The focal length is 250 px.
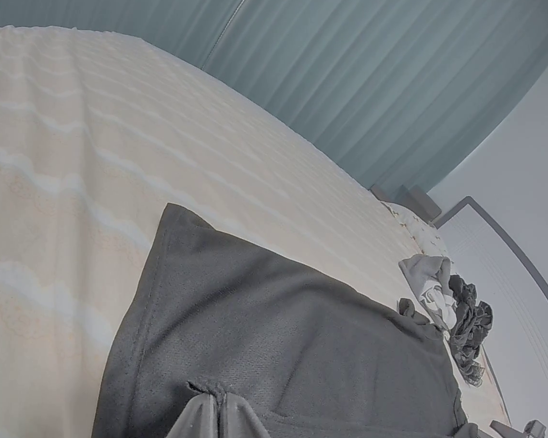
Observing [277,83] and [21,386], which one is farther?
[277,83]

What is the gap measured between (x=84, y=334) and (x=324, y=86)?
1650 millimetres

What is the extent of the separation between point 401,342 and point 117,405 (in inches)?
14.24

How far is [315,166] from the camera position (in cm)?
83.6

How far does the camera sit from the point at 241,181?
0.36m

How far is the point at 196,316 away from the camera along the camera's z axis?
13.7 cm

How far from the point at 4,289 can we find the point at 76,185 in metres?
0.09

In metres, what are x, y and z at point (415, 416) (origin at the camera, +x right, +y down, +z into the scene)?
(0.180, 0.213, 0.221)

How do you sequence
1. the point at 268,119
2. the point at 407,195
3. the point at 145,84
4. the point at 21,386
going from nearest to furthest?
1. the point at 21,386
2. the point at 145,84
3. the point at 268,119
4. the point at 407,195

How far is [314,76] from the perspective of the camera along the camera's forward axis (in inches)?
55.61

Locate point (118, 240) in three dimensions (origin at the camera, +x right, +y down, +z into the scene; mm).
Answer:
(-103, 11, 145)

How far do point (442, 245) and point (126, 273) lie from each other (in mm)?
1737

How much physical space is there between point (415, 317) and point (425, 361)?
101mm

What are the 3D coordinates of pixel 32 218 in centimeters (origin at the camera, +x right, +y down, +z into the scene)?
(-14.7, -0.8, 11.0)

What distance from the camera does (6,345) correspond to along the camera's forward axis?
0.192 ft

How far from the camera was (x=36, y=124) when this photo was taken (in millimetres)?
164

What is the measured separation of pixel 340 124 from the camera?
5.225 ft

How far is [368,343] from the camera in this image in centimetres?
25.2

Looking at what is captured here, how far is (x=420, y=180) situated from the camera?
1.90 meters

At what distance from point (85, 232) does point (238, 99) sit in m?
0.95

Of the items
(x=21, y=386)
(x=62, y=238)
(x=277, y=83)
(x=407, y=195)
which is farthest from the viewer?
(x=407, y=195)

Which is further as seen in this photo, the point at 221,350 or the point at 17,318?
the point at 221,350

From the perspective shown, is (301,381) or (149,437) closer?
(149,437)
